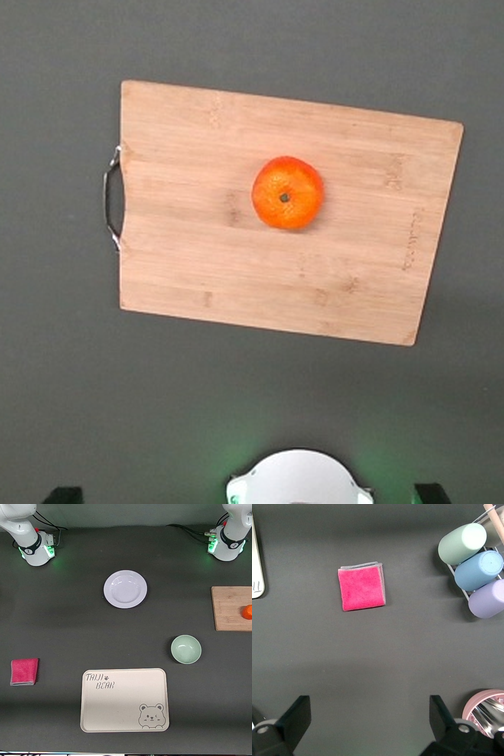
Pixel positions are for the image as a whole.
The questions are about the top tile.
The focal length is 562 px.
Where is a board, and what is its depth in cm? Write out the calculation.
Location: (194, 245)
Edge pixels: (124, 195), (441, 234)
Size in the image = sqrt((441 - 124)^2 + (234 - 195)^2) = 319 px
Real size: about 32.6 cm
Distance from the camera = focal length * real size / size in the image = 562 * 32.6 / 319 = 57.4 cm
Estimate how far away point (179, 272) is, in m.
0.600
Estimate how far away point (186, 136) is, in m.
0.545
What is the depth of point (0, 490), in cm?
73.5
